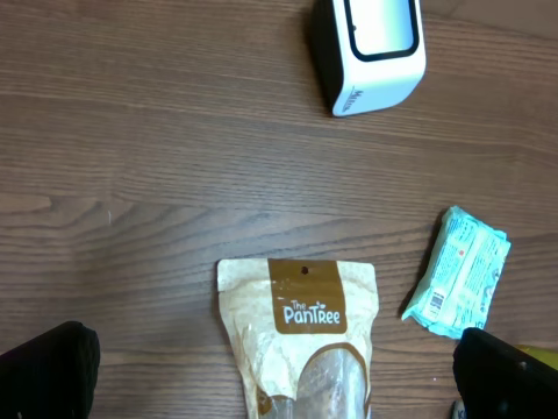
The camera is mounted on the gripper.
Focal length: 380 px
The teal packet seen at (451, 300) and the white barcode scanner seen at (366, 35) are 10.1 inches apart.
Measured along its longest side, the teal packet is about 4.6 inches.
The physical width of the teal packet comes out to 2.8 inches.
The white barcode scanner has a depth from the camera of 13.1 inches.
